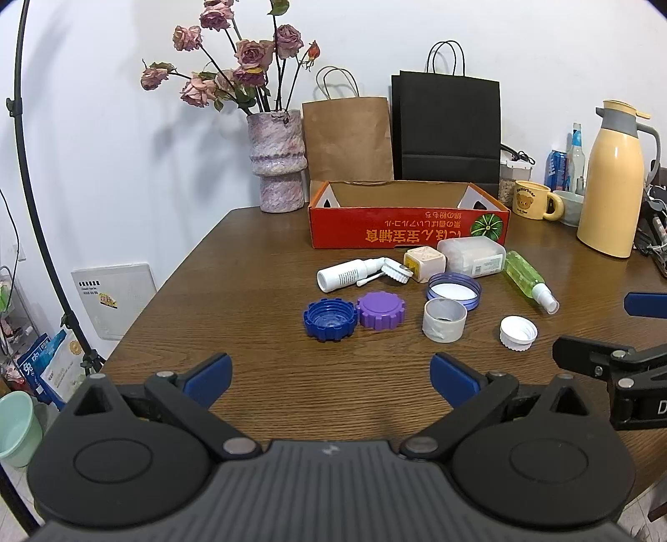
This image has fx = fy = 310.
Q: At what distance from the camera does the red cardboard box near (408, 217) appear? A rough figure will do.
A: The depth at the red cardboard box near (408, 217) is 18 inches.
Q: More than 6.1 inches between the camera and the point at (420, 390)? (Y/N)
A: Y
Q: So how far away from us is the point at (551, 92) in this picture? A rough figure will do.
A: The point at (551, 92) has a depth from the camera of 25 inches.
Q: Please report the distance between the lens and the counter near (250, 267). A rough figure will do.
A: The counter near (250, 267) has a depth from the camera of 19 inches.
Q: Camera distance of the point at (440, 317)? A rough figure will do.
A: The point at (440, 317) has a depth from the camera of 13 inches.
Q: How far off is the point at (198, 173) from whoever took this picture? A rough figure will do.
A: Seen from the camera, the point at (198, 173) lies at a depth of 31 inches.
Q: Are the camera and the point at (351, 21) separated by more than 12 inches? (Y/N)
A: Y
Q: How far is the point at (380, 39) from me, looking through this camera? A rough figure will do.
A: Measured from the camera, the point at (380, 39) is 24 inches away.
